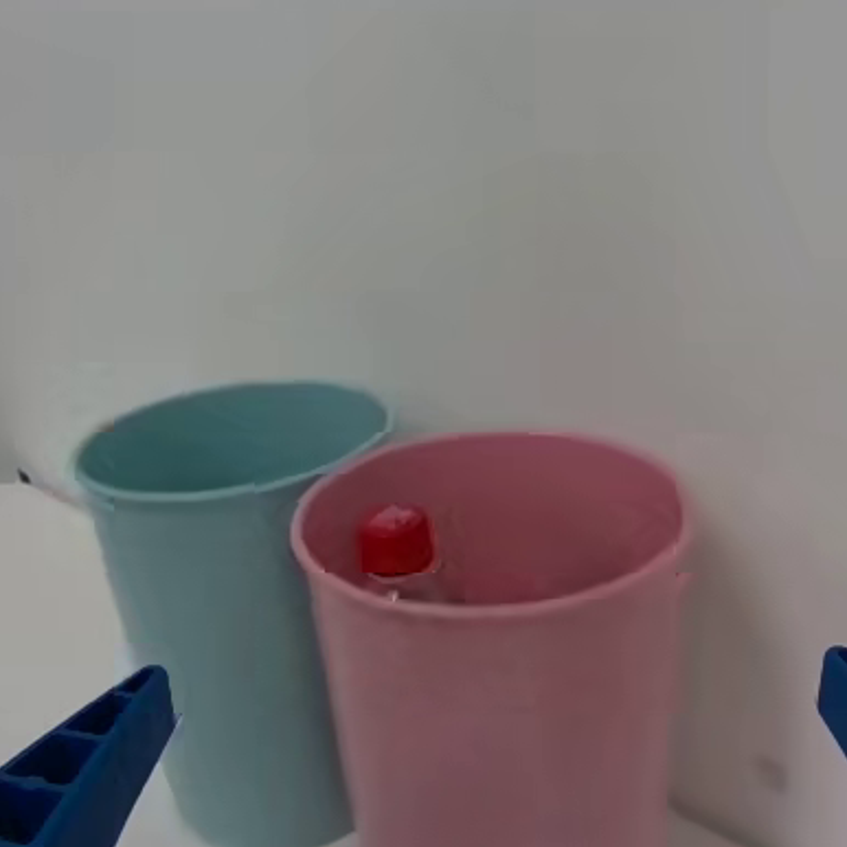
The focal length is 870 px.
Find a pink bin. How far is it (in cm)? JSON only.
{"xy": [512, 762], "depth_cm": 31.3}
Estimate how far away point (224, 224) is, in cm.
58.3
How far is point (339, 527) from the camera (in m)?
0.389
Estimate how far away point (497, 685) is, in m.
0.298
